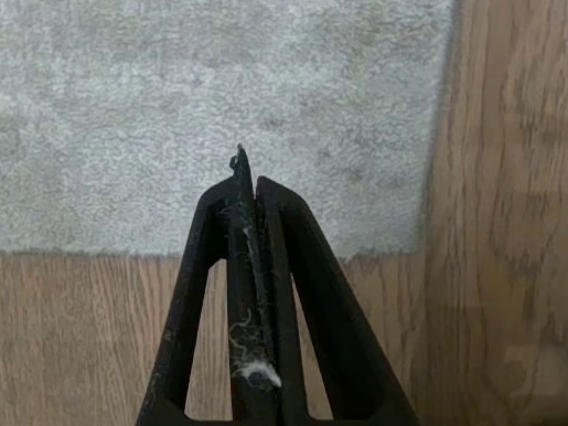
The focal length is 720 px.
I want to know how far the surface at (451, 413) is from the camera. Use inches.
22.8 in
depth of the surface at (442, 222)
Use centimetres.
51.5 cm
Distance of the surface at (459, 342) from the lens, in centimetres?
55.5 cm
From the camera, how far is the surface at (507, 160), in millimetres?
502 mm
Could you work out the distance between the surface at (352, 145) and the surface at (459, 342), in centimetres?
18.9 cm
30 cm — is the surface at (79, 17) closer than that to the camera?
Nope
